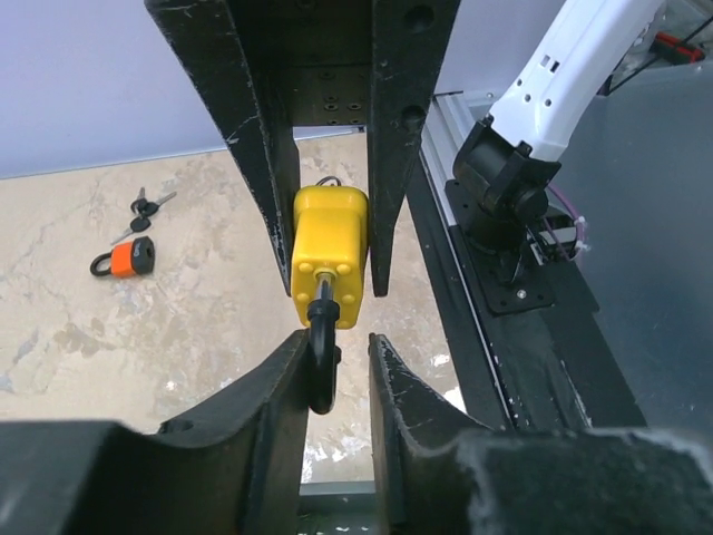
Does the small orange padlock at pixel (129, 259) lie on the left-hand or right-hand side of the gripper?
A) left
B) right
-> A)
If the gripper moves 7 cm in the direction it points, is it still short of the yellow padlock at pixel (330, 212), or not?
A) Yes
B) No
-> B)
aligned with the yellow padlock at pixel (330, 212) within 1 cm?
A) No
B) Yes
-> A)
How far back from the lens is the small orange padlock at pixel (129, 259)?
A) 90 cm
B) 27 cm
C) 50 cm
D) 163 cm
-> C)
